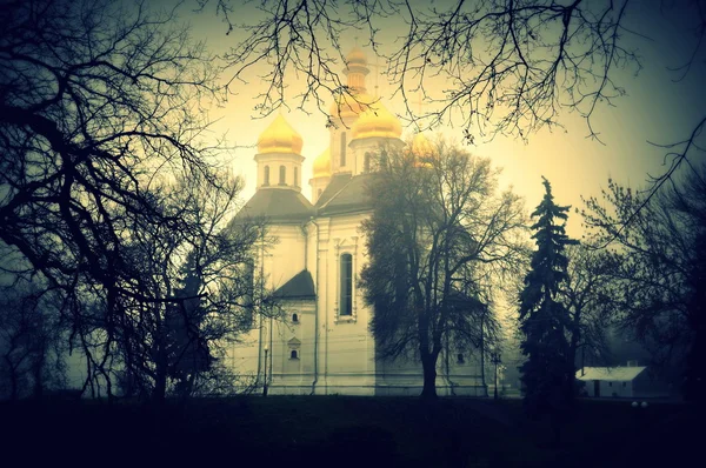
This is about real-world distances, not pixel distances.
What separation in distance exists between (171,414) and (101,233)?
1045 cm

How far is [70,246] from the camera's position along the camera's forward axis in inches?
256

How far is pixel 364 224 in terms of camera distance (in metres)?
32.3

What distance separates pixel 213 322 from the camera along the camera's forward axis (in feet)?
72.2

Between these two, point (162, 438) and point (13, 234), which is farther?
point (162, 438)

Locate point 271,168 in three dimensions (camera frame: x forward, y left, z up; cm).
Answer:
(4941, 558, 445)

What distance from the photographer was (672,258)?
21781 millimetres

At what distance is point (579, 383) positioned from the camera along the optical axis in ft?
145

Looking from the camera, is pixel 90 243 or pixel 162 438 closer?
pixel 90 243

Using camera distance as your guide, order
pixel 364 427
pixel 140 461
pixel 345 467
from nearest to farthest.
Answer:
1. pixel 140 461
2. pixel 345 467
3. pixel 364 427

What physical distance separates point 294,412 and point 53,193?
67.9ft

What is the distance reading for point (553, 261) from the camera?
28.7 m

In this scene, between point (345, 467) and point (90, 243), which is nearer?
point (90, 243)

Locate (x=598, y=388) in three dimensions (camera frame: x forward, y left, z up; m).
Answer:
(48.88, -16.55, -10.44)

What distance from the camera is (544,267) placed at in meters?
28.8

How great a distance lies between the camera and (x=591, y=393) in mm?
60688

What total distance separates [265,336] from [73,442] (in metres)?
31.1

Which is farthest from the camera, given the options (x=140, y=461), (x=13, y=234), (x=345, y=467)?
(x=345, y=467)

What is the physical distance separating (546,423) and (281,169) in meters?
27.7

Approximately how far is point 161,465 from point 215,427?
21.9 feet

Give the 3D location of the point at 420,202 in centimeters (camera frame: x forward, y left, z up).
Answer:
(3075, -287, 132)

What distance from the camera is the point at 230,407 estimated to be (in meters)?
22.2

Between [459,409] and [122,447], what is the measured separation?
18365mm
